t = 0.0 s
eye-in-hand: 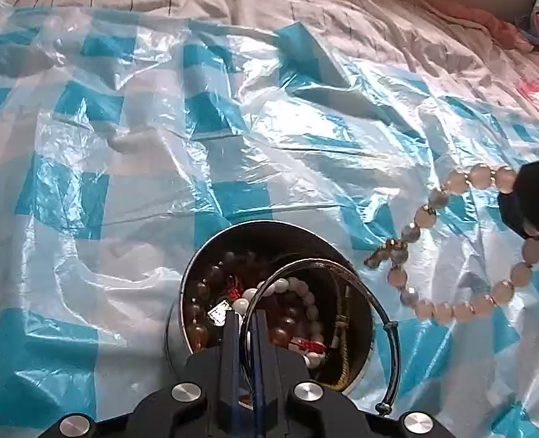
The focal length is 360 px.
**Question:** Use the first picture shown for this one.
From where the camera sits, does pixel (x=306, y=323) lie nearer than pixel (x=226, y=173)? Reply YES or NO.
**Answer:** YES

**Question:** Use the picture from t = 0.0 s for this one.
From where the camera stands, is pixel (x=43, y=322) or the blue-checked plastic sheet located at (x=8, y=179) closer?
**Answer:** pixel (x=43, y=322)

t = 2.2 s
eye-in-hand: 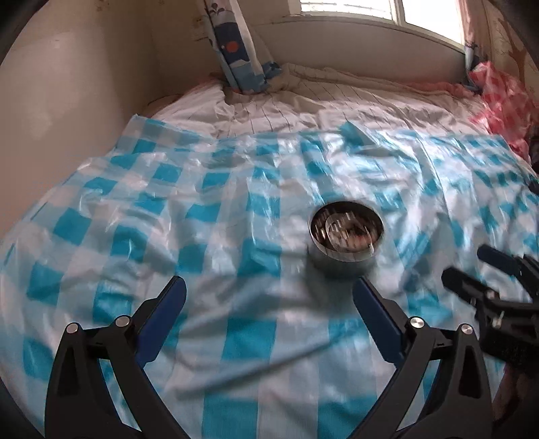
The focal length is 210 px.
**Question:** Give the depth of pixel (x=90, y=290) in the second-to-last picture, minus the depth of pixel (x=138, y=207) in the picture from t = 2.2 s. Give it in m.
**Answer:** -0.146 meters

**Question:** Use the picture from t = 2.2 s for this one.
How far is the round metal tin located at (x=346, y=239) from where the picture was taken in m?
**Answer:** ~0.238 meters

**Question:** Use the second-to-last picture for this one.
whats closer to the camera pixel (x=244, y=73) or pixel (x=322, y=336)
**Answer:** pixel (x=322, y=336)

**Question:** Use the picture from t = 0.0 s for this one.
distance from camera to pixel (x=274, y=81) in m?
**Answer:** ~0.372 meters

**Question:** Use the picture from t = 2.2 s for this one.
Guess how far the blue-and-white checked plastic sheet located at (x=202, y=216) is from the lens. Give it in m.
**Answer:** ~0.337 meters

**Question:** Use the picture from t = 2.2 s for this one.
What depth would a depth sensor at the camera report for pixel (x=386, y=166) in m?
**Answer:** ~0.387 meters

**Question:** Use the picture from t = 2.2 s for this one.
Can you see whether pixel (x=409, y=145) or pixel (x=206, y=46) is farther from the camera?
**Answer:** pixel (x=206, y=46)

